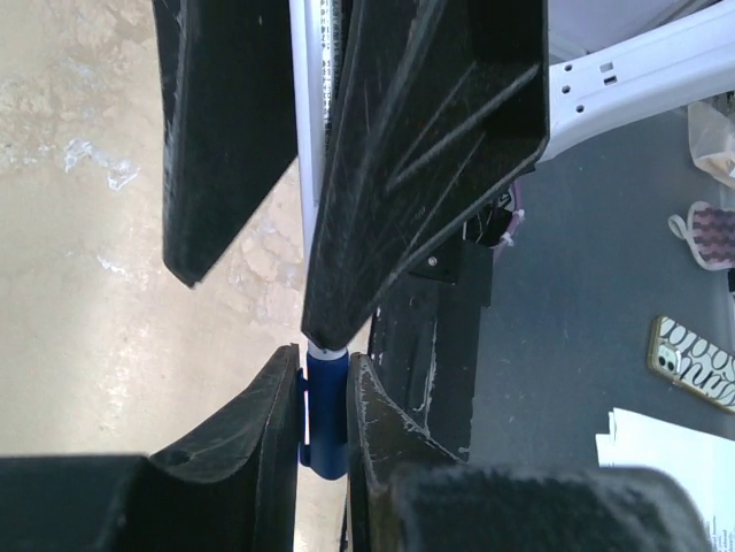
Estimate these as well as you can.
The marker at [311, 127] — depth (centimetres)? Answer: 10.6 cm
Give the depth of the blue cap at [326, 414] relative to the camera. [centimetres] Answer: 12.7 cm
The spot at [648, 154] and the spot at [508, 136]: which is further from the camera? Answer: the spot at [648, 154]
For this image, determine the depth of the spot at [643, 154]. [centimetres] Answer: 68.2 cm
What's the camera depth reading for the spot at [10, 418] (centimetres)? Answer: 34.0 cm
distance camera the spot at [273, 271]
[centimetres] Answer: 44.5 cm
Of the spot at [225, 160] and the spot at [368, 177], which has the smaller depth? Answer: the spot at [368, 177]
